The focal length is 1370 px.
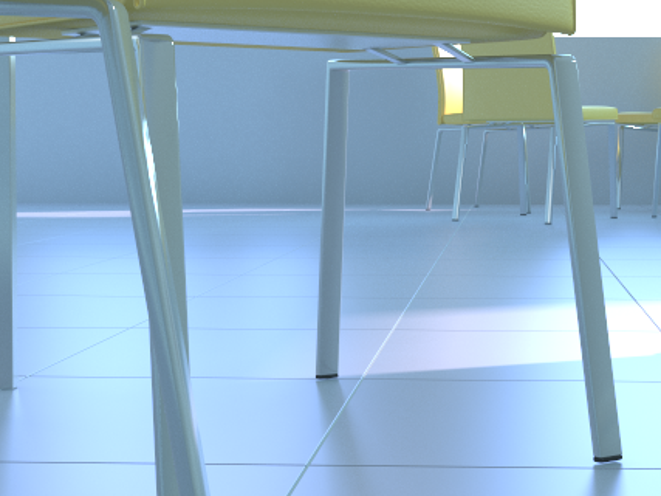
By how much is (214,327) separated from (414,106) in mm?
4085

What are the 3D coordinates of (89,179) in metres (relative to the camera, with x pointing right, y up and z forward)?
(-1.04, 0.30, 6.06)

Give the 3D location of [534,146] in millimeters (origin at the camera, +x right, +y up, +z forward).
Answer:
(872, 432, 5798)

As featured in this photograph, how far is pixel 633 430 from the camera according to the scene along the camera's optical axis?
1162mm

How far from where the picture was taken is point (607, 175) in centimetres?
577

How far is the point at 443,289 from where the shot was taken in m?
2.34

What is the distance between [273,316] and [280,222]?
8.20 ft

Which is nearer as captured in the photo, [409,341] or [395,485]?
[395,485]

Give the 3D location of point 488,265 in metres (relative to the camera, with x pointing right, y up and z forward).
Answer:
(0.32, -0.04, 2.80)

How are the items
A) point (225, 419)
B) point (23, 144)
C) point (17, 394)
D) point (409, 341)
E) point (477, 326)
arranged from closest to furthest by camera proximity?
point (225, 419), point (17, 394), point (409, 341), point (477, 326), point (23, 144)

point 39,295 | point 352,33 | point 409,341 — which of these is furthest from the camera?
point 39,295

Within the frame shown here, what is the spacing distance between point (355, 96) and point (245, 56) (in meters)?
0.50

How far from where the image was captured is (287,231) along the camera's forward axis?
397 cm

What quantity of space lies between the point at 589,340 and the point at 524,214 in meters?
3.86

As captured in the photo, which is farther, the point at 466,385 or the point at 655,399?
the point at 466,385

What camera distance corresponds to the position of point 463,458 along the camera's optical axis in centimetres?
107

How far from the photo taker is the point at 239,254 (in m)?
3.12

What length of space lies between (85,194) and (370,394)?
15.9ft

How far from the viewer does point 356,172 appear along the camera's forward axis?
5.90 meters

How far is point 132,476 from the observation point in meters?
1.03

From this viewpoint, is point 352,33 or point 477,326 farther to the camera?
point 477,326

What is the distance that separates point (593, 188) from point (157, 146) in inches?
199

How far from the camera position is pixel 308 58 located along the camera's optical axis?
5896 mm
